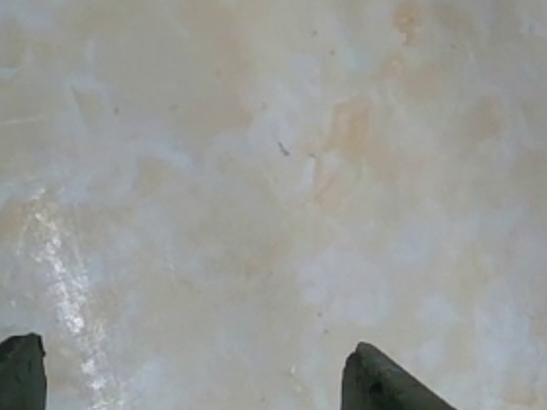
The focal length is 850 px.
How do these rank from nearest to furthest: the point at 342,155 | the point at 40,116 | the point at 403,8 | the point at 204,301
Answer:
the point at 40,116 → the point at 204,301 → the point at 342,155 → the point at 403,8

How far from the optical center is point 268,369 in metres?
0.250

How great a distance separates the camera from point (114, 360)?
0.723ft

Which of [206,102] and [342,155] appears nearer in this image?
[206,102]

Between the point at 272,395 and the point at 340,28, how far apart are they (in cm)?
12.0

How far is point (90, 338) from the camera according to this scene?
21.7 centimetres

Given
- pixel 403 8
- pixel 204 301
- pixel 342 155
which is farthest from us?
pixel 403 8

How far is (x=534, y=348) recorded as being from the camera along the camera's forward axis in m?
0.323

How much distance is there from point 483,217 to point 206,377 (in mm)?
128

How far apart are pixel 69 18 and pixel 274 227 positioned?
85 mm

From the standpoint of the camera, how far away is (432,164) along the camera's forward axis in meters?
0.299

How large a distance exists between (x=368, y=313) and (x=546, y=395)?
94 mm

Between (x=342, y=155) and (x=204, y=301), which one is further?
(x=342, y=155)

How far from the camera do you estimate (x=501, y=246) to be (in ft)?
1.039

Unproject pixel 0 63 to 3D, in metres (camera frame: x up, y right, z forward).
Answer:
(0.036, -0.069, 0.211)

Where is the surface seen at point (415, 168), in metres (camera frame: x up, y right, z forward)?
(0.012, 0.047, 0.294)

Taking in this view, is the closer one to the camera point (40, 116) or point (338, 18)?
point (40, 116)

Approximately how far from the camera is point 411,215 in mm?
291

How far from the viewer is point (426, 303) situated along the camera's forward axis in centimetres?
29.1

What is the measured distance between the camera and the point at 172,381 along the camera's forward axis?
230 millimetres

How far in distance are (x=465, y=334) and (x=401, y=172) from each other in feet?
0.204

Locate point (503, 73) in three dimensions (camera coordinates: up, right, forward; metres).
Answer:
(0.048, 0.084, 0.325)
